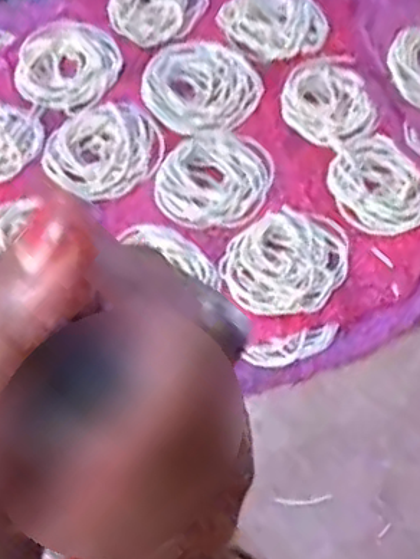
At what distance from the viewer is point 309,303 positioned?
52.0 centimetres

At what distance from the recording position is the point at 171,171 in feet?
1.88

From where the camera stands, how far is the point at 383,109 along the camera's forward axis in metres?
0.59

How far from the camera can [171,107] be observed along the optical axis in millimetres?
598

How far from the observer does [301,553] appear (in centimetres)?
44.4

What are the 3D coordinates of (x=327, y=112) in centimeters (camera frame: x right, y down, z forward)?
(8.3, -11.5, 59.0)

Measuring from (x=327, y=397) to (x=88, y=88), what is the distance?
28.3cm

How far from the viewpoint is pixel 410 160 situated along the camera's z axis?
568mm

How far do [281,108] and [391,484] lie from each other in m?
0.28

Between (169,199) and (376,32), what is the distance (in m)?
0.21

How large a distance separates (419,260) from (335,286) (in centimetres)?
5.8

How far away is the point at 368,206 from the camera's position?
55.2 centimetres

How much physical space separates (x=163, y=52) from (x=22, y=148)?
0.13 meters

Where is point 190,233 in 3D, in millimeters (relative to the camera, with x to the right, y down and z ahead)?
(-12, -29, 543)

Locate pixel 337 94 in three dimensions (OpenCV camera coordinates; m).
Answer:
(0.091, -0.129, 0.596)

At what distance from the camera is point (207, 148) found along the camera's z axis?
57.9 centimetres

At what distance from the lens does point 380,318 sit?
513mm
